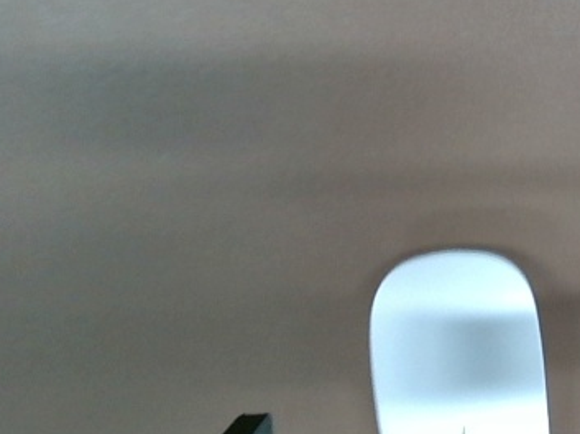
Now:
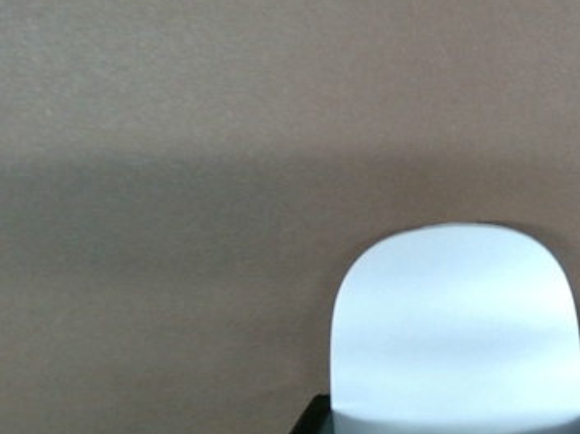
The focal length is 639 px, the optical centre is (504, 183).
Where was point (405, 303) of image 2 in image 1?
[417, 293]
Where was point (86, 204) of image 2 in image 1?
[195, 218]
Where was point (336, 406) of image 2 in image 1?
[370, 359]
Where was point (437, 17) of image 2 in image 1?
[445, 99]
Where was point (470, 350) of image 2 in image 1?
[461, 326]
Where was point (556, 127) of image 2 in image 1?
[526, 177]
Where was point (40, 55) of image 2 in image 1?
[161, 115]
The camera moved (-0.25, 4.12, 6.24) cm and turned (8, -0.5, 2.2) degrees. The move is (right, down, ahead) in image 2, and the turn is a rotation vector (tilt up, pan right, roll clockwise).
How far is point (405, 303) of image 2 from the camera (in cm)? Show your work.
Match in image 1: (417, 293)
Lens distortion: small
Without the rotation = (417, 293) rotated by (-8, 0.5, -2.2) degrees = (426, 391)
Parallax in y = 391 − 303 = 88 px
Pixels from centre = 391 − 183 = 208 px
Depth = (focal length × move down − pixels from centre × move ahead) / parallax = (639 × 4.12 − 208 × 6.24) / 88 = (2632.68 − 1297.92) / 88 = 1334.76 / 88 = 15.2 cm
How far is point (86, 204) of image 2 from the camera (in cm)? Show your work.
Match in image 1: (195, 218)
Lens distortion: small
Without the rotation = (195, 218) rotated by (-8, 0.5, -2.2) degrees = (199, 320)
Parallax in y = 320 − 204 = 116 px
Pixels from centre = 320 − 183 = 137 px
Depth = (focal length × move down − pixels from centre × move ahead) / parallax = (639 × 4.12 − 137 × 6.24) / 116 = (2632.68 − 854.88) / 116 = 1777.8 / 116 = 15.3 cm
